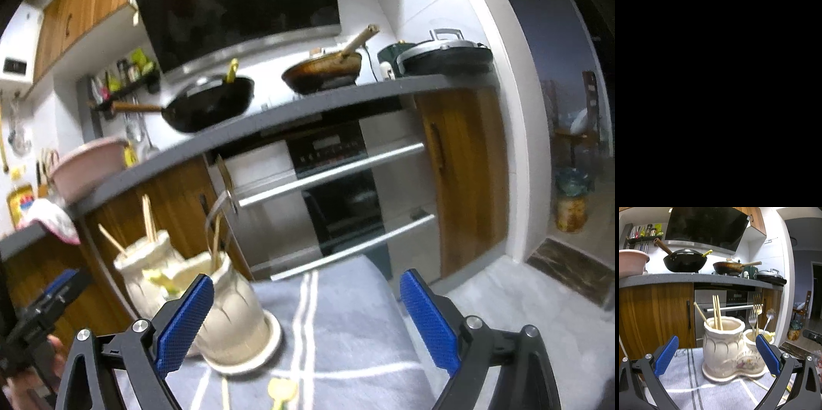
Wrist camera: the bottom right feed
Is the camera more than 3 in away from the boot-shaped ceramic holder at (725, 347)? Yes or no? Yes
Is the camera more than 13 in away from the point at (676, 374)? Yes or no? No
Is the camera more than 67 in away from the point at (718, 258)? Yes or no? No
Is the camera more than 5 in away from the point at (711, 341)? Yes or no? Yes
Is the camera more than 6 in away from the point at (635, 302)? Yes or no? Yes
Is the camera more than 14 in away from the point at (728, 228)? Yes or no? Yes
